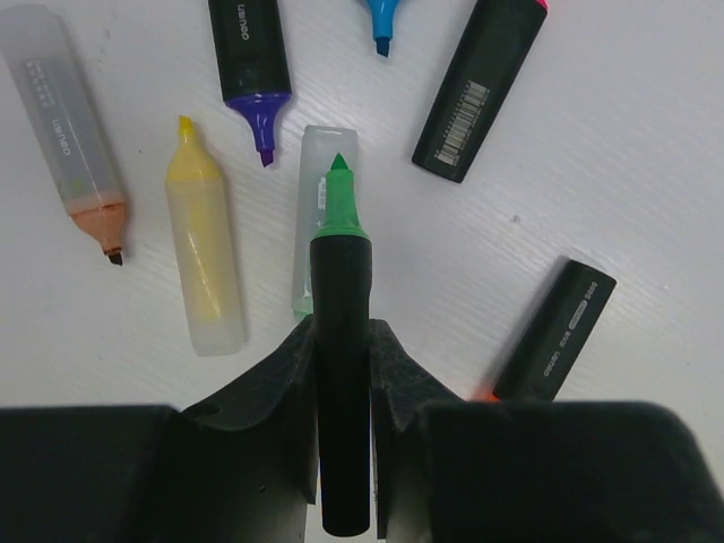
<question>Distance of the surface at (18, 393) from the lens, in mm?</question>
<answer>Roughly 211 mm.</answer>
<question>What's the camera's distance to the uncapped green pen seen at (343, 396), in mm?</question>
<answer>Roughly 119 mm.</answer>
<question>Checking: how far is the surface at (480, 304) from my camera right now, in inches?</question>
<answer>Roughly 8.1 in.</answer>
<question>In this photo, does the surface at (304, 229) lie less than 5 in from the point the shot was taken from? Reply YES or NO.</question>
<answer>NO.</answer>
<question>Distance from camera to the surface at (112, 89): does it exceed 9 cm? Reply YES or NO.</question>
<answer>YES.</answer>
